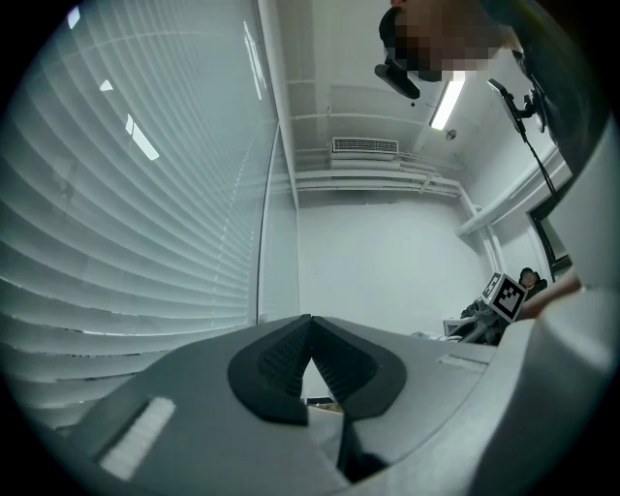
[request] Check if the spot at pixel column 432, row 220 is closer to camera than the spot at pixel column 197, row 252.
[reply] no
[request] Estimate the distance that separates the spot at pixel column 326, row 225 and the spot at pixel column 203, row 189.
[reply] Straight line: 1.94 m.
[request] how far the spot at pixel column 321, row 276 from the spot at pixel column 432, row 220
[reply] Approximately 2.27 m.
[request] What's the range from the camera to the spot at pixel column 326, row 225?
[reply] Maybe 2.11 m.
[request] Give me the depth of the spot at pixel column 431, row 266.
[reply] Looks like 1.83 m.
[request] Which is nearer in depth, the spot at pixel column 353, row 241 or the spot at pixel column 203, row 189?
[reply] The spot at pixel column 203, row 189 is closest.
